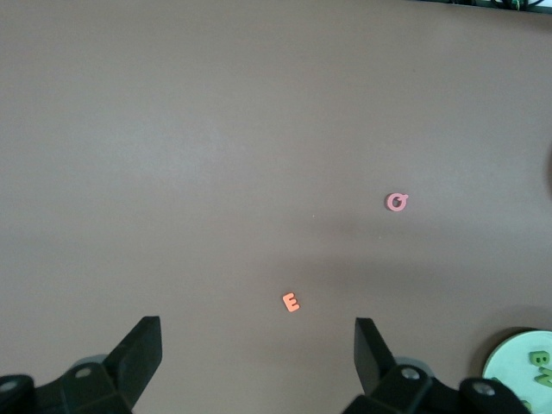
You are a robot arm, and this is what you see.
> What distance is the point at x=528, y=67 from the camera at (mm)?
586
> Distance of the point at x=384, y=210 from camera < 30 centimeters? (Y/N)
N
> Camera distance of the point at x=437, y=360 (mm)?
624
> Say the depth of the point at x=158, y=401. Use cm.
62.8
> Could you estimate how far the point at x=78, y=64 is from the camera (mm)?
577
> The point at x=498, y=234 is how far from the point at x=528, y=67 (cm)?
29.9
